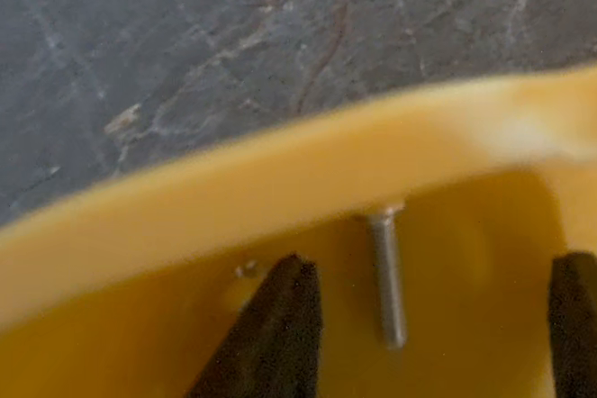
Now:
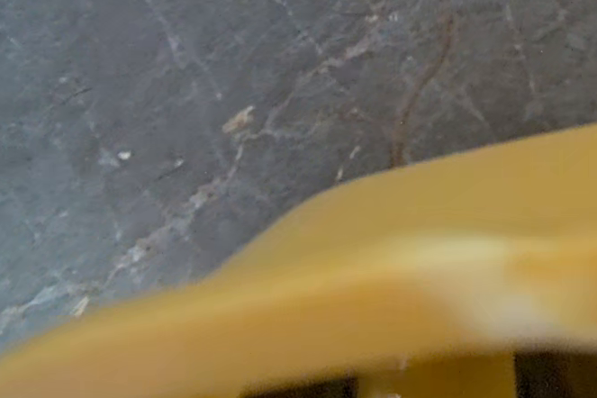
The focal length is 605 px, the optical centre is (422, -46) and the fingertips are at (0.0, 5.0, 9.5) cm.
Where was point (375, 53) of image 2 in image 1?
[270, 43]
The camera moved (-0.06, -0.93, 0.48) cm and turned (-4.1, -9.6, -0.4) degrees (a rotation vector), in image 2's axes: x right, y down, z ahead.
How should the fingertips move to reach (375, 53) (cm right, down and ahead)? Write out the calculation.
Match in image 1: (270, 43)
Lens distortion: small
With the camera's turn undone = (270, 43) rotated by (4.1, 9.6, 0.4) degrees = (375, -3)
Parallax in y = -3 - 53 = -56 px
Pixels from centre = -3 - (-46) = 43 px
Depth = (focal length · move down - pixels from centre · move ahead) / parallax = (605 · (-0.93) - 43 · 0.48) / (-56) = (-562.65 - 20.64) / (-56) = -583.29 / (-56) = 10.4 cm
Right of the camera = (x - centre x) · depth / focal length = (375 - 422) · 10.4 / 605 = -0.8 cm
Down from the camera = (y - centre y) · depth / focal length = (53 - (-46)) · 10.4 / 605 = 1.7 cm
From the fingertips = (right, down, depth) - fingertips = (-0.8, 1.7, 10.4) - (0.0, 5.0, 9.5) = (-0.8, -3.3, 0.9) cm
Between the fingers? no
